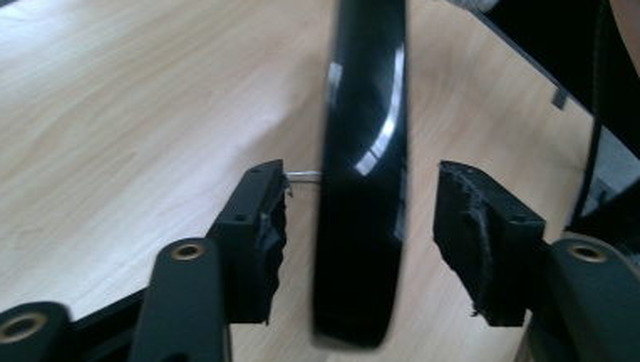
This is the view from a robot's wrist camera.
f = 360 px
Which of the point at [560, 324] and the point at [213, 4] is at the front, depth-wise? point at [560, 324]
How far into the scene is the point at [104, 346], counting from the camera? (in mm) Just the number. 64
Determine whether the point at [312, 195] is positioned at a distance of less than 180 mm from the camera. No
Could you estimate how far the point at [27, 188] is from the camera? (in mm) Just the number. 294
